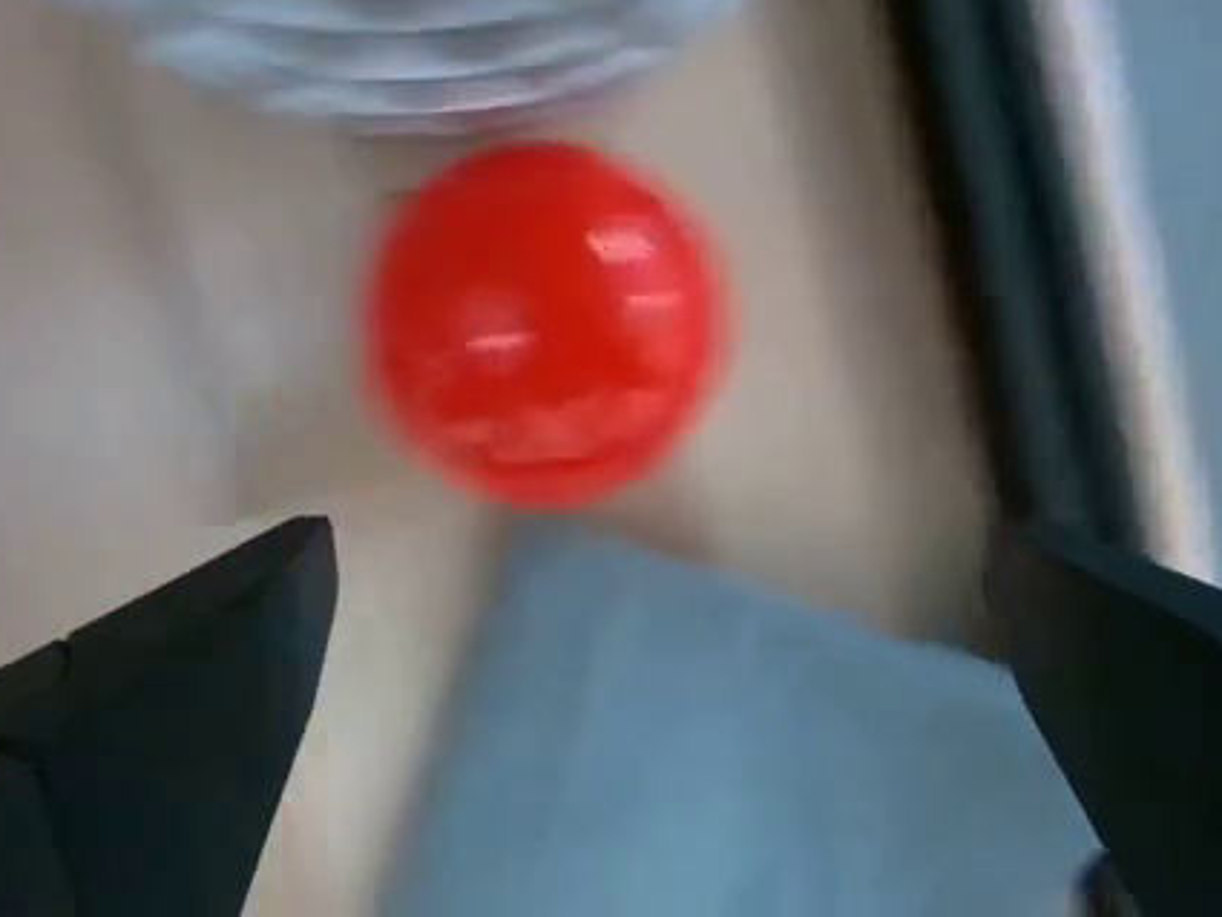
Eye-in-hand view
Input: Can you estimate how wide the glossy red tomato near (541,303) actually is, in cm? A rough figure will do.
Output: 5 cm
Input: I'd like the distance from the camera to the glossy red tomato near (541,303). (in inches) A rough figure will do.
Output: 5 in
